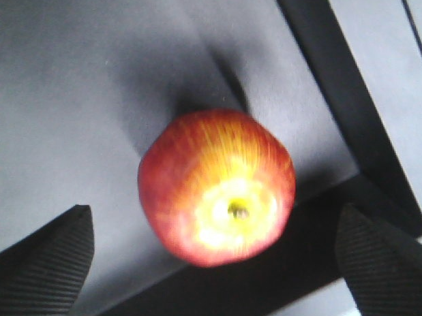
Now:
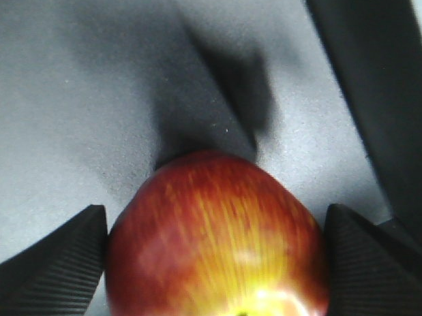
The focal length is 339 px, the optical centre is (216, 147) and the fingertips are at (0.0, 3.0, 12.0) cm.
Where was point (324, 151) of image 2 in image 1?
[299, 114]
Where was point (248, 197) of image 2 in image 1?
[234, 122]
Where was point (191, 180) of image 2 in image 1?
[196, 116]
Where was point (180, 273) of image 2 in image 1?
[190, 165]
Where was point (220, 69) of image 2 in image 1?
[223, 61]
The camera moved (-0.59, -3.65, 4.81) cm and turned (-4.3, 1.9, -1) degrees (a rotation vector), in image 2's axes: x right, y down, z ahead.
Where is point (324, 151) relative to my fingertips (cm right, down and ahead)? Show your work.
In image 1: (299, 114)
Lens distortion: small
Corrected for the turn = (299, 114) rotated by (4.3, -1.9, 1) degrees = (289, 90)
Disparity in y = 90 − 151 = -61 px
Pixels from centre = 90 − 147 = -57 px
Depth = (focal length × move down − pixels from centre × move ahead) / disparity = (339 × (-3.65) − (-57) × 4.81) / (-61) = (-1237.35 − (-274.17)) / (-61) = -963.18 / (-61) = 15.8 cm
Right of the camera = (x − centre x) × depth / focal length = (324 − 216) × 15.8 / 339 = 5.0 cm
Down from the camera = (y − centre y) × depth / focal length = (151 − 147) × 15.8 / 339 = 0.2 cm
From the fingertips = (right, down, depth) − fingertips = (5.0, 0.2, 15.8) − (0.0, 3.0, 12.0) = (5.0, -2.8, 3.8) cm
Between the fingers? no
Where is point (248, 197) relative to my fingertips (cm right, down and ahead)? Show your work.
In image 1: (234, 122)
Lens distortion: small
Corrected for the turn = (234, 122) rotated by (4.3, -1.9, 1) degrees = (224, 96)
Disparity in y = 96 − 197 = -101 px
Pixels from centre = 96 − 147 = -51 px
Depth = (focal length × move down − pixels from centre × move ahead) / disparity = (339 × (-3.65) − (-51) × 4.81) / (-101) = (-1237.35 − (-245.31)) / (-101) = -992.04 / (-101) = 9.8 cm
Right of the camera = (x − centre x) × depth / focal length = (248 − 216) × 9.8 / 339 = 0.9 cm
Down from the camera = (y − centre y) × depth / focal length = (197 − 147) × 9.8 / 339 = 1.4 cm
From the fingertips = (right, down, depth) − fingertips = (0.9, 1.4, 9.8) − (0.0, 3.0, 12.0) = (0.9, -1.6, -2.2) cm
Between the fingers? no
